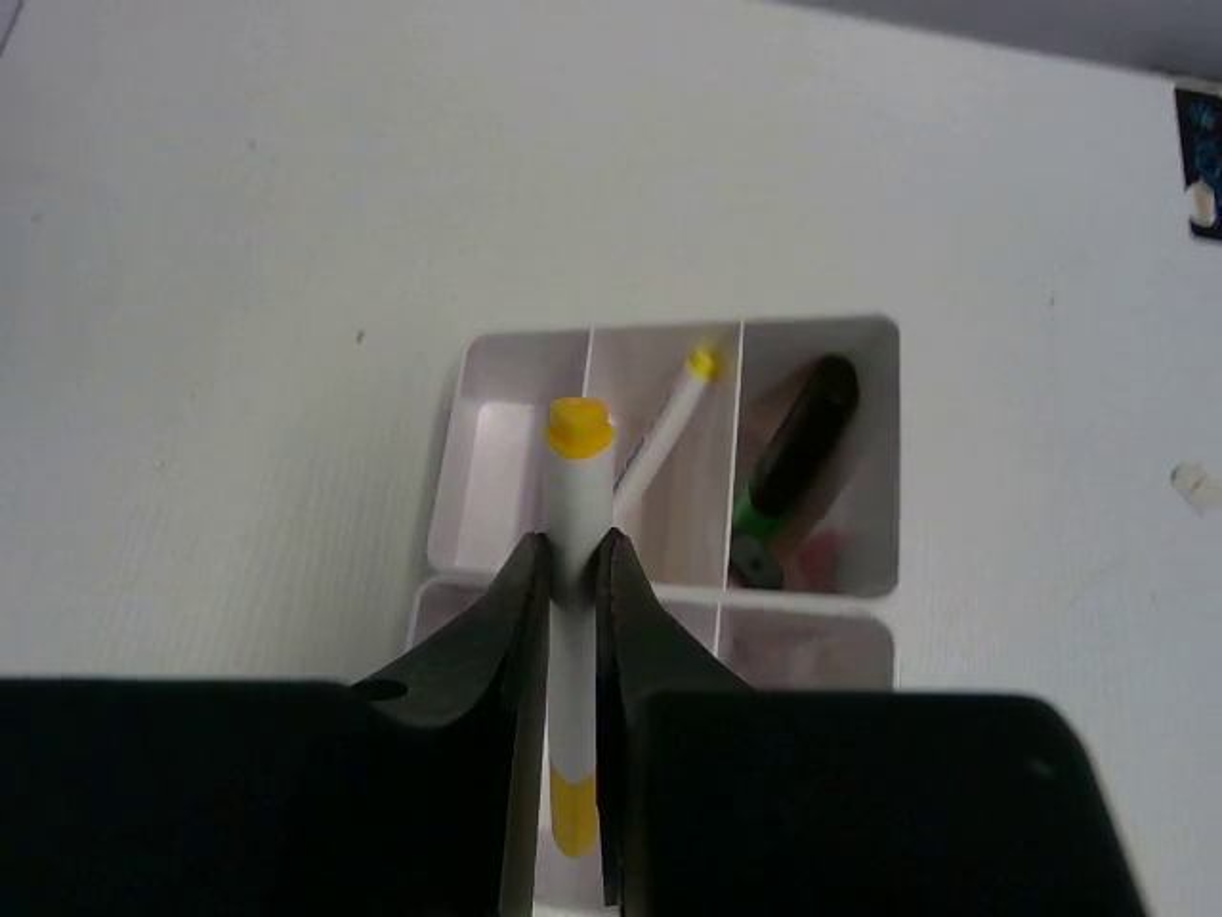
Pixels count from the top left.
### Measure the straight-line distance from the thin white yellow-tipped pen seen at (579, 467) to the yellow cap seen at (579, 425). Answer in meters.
Around 0.007 meters.

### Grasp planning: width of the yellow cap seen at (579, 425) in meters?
Around 0.011 meters.

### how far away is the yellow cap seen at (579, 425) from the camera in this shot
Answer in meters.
Around 0.126 meters.

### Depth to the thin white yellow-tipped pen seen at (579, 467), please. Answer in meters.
Around 0.128 meters.

